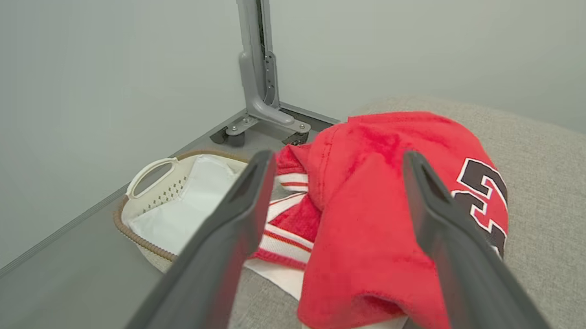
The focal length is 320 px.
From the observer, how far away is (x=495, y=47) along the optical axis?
1.860ft

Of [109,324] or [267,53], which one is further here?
[267,53]

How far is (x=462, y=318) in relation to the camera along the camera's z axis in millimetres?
62

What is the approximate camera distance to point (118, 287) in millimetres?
553

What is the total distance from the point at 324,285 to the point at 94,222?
0.65 m

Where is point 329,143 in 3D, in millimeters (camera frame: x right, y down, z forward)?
(33, -19, 275)

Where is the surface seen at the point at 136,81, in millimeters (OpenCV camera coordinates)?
(-308, -165, 648)

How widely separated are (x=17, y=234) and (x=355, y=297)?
653 millimetres

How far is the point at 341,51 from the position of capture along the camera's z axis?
77.5 centimetres

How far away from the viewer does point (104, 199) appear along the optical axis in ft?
2.26

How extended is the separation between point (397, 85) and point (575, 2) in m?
0.37

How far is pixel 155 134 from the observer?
0.73 metres

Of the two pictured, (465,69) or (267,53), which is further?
(267,53)

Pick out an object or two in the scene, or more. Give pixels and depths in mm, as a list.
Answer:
- floor [13, 322]: 515 mm
- pale wall [45, 50]: 510 mm
- grey wheeled stand [259, 116]: 954 mm

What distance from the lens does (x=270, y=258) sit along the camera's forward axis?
228 millimetres

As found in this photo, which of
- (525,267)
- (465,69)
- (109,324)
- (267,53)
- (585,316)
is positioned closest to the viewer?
(585,316)

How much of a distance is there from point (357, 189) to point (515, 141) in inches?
8.78

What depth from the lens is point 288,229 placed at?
0.23 meters
